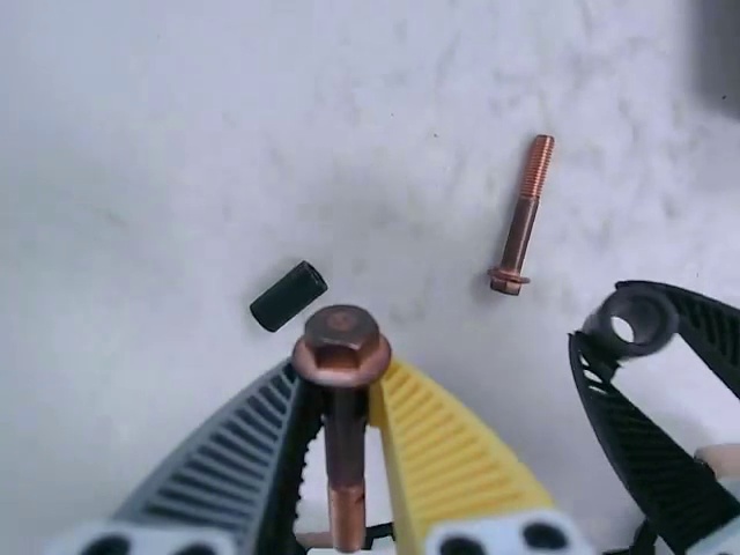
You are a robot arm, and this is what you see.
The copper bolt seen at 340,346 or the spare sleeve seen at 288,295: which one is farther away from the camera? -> I'd go with the spare sleeve.
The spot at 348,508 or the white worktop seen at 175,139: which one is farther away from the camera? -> I'd go with the white worktop seen at 175,139.
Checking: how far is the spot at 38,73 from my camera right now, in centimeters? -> Roughly 23.6 cm.
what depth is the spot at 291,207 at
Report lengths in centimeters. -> Estimated at 25.1 cm.
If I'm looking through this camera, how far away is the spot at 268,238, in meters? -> I'd say 0.253 m.
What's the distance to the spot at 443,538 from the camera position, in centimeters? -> Roughly 7.7 cm.
